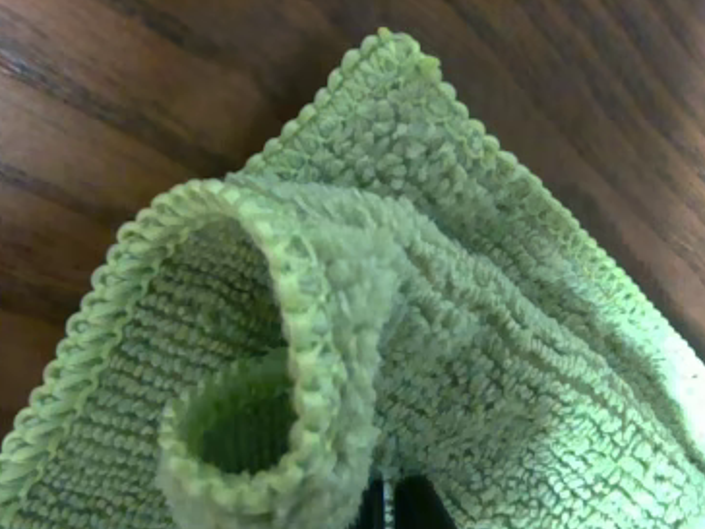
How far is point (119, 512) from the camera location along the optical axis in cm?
7.5

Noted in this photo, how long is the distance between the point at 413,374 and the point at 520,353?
18 mm

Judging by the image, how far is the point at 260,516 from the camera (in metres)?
0.070

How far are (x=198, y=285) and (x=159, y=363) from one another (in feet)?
0.033

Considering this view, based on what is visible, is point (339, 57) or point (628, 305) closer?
point (339, 57)

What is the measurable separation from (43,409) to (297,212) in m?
0.034

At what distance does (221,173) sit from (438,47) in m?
0.030

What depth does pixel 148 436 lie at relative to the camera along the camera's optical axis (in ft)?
0.244

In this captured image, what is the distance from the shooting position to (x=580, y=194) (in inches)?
3.74

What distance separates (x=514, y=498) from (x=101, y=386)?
0.226 feet

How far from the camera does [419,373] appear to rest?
8.6 centimetres

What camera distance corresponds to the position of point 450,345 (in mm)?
87

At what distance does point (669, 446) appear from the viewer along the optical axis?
11.8 cm

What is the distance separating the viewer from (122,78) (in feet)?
0.209

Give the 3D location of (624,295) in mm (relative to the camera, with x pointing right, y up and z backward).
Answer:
(45, -5, -102)

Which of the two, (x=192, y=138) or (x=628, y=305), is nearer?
(x=192, y=138)

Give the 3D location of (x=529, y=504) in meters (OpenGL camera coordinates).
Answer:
(0.030, -0.041, -0.105)

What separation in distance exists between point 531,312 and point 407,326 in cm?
2.3

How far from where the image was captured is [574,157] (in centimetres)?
9.2

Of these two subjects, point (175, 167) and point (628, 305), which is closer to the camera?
point (175, 167)

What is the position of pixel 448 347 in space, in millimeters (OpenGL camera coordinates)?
(13, -12, -87)
